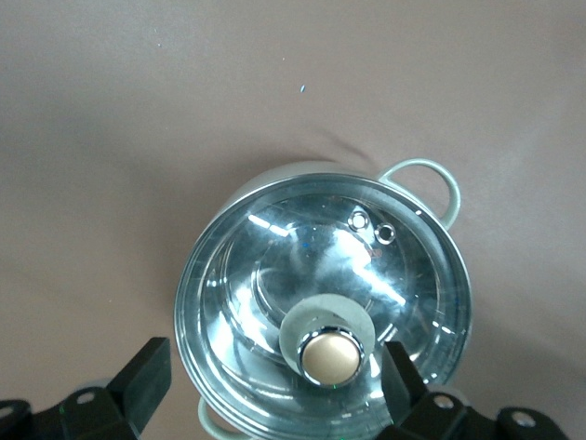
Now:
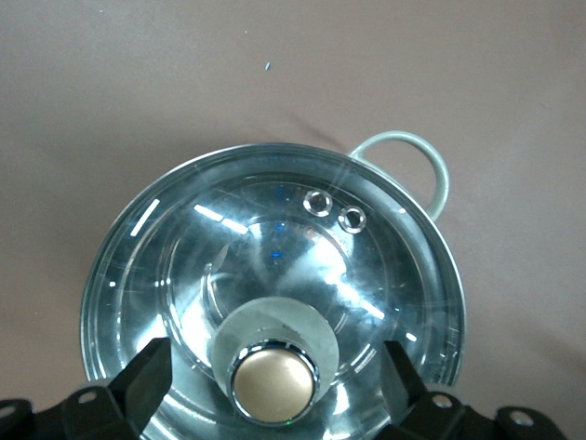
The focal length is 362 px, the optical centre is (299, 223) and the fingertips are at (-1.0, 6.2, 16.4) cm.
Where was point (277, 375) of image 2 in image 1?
[333, 352]
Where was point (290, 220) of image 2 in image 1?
[324, 223]
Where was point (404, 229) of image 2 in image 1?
[424, 237]
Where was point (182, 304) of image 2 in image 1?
[239, 298]
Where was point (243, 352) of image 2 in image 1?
[306, 336]
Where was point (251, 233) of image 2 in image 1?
[291, 235]
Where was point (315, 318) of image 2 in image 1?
[357, 309]
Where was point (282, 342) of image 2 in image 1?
[334, 328]
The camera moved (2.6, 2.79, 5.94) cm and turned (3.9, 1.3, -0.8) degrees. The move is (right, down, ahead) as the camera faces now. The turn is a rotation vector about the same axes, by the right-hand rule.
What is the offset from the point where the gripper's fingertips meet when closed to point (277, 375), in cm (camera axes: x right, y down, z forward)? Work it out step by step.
Same point in image 1: (333, 352)
Lens distortion: small
Corrected for the turn = (333, 352) rotated by (-3.9, -1.3, 0.8) degrees = (324, 381)
Disparity in x = 324 - 277 = 47 px
Pixels from centre = 324 - 299 = 25 px
Depth = (focal length * move right - pixels from centre * move ahead) / disparity = (362 * 2.6 - 25 * 5.94) / 47 = (941.2 - 148.5) / 47 = 792.7 / 47 = 16.9 cm
Right of the camera = (x - centre x) * depth / focal length = (277 - 299) * 16.9 / 362 = -1.0 cm
Down from the camera = (y - centre y) * depth / focal length = (375 - 223) * 16.9 / 362 = 7.1 cm
Offset = (right, down, depth) - fingertips = (-1.0, 7.1, 16.9) - (-1.0, 6.2, 16.4) = (0.0, 0.9, 0.5) cm
If I closed now, would that point be between the fingertips? yes
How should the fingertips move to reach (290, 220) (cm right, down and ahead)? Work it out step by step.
Same point in image 1: (324, 223)
Lens distortion: small
Corrected for the turn = (324, 223) rotated by (-3.9, -1.3, 0.8) degrees = (316, 248)
Disparity in y = 248 - 220 = 28 px
Pixels from centre = 248 - 223 = 25 px
Depth = (focal length * move down - pixels from centre * move ahead) / disparity = (362 * 2.79 - 25 * 5.94) / 28 = (1009.98 - 148.5) / 28 = 861.48 / 28 = 30.8 cm
Right of the camera = (x - centre x) * depth / focal length = (290 - 299) * 30.8 / 362 = -0.8 cm
Down from the camera = (y - centre y) * depth / focal length = (220 - 223) * 30.8 / 362 = -0.3 cm
Offset = (right, down, depth) - fingertips = (-0.8, -0.3, 30.8) - (-1.0, 6.2, 16.4) = (0.2, -6.5, 14.4) cm
If I closed now, would that point be between the fingertips? no
